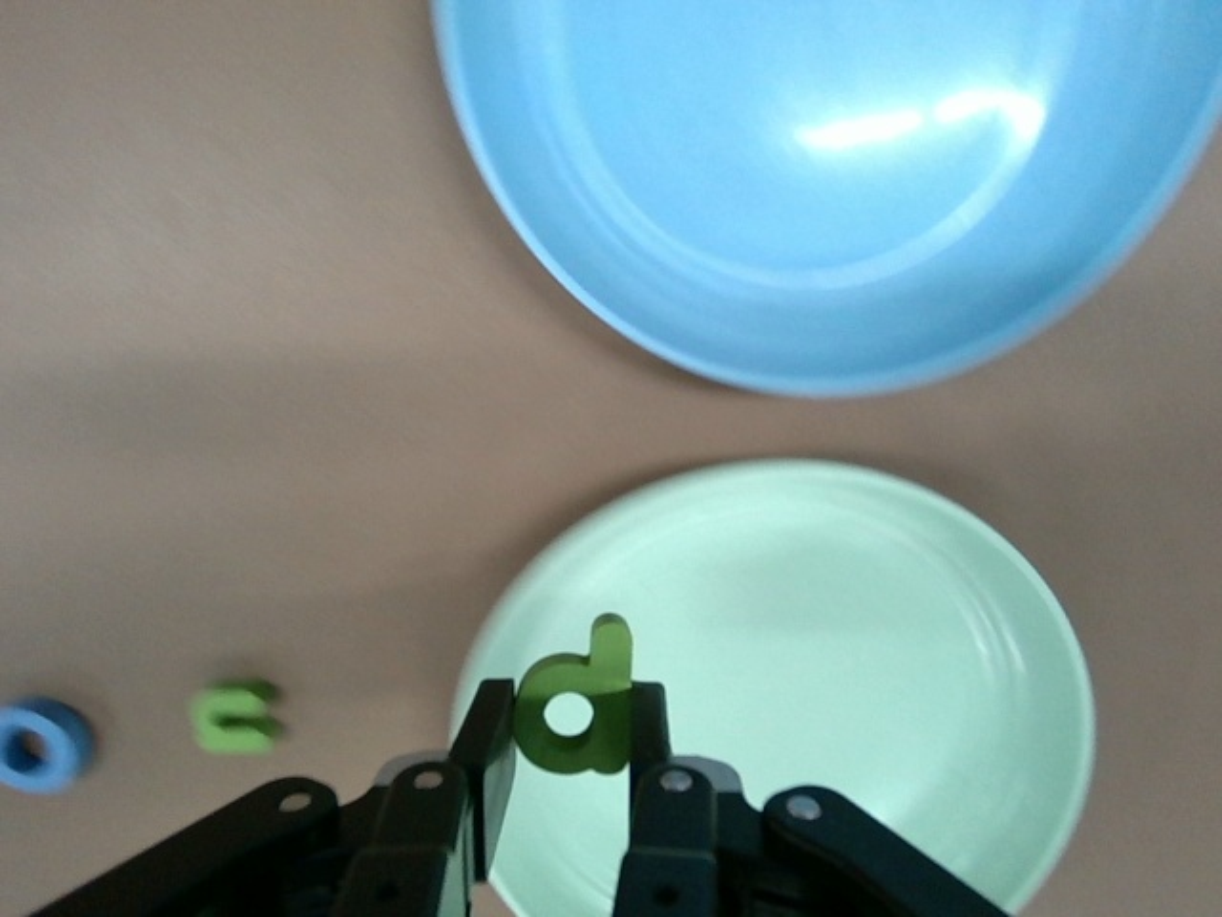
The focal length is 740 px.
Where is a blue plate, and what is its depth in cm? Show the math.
Position in the image: (808, 195)
Edges: (497, 197), (1171, 197)
Span in pixels = 1171 − 497 = 674 px
Actual span ≈ 18.0 cm
Depth = focal length × actual span ÷ span in pixels = 740 × 18.0 ÷ 674 = 19.8 cm
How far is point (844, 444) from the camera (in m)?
0.233
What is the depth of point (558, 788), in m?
0.249
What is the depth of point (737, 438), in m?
0.233
